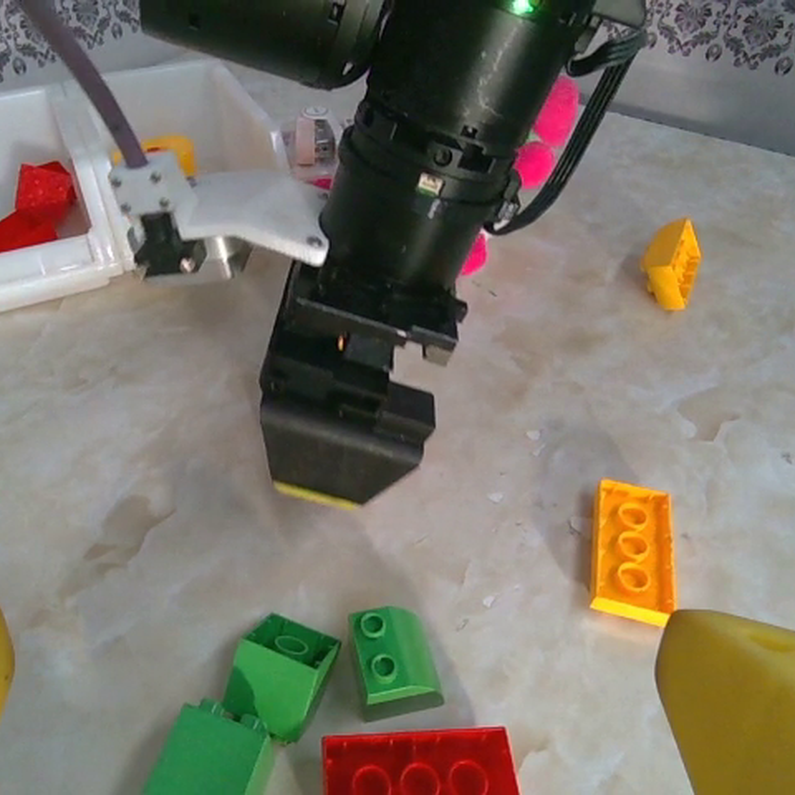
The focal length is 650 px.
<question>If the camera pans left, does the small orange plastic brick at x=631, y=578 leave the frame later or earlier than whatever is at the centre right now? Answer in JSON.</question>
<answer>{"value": "earlier"}</answer>
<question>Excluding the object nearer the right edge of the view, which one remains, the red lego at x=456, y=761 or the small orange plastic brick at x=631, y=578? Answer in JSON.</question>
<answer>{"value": "the red lego"}</answer>
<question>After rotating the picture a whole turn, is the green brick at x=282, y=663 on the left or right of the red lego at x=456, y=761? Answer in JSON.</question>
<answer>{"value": "left"}</answer>
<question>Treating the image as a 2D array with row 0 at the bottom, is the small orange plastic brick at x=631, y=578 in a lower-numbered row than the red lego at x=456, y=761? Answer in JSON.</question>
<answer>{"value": "no"}</answer>
